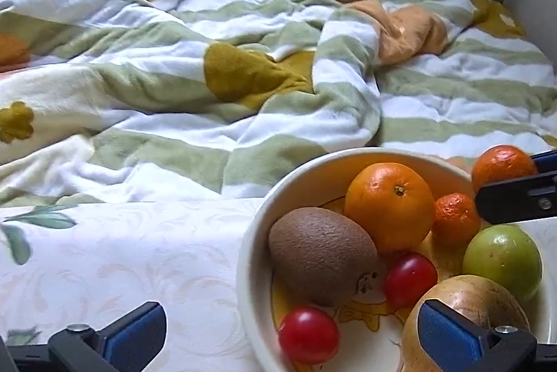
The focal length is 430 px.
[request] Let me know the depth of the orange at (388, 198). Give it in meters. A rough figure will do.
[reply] About 0.24 m.
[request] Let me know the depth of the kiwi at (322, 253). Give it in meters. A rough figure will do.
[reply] About 0.22 m.
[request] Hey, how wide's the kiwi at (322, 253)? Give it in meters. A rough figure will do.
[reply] About 0.06 m.
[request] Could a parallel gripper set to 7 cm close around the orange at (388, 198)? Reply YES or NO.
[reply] YES.
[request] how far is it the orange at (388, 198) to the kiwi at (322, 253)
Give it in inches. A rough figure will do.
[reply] About 2 in.
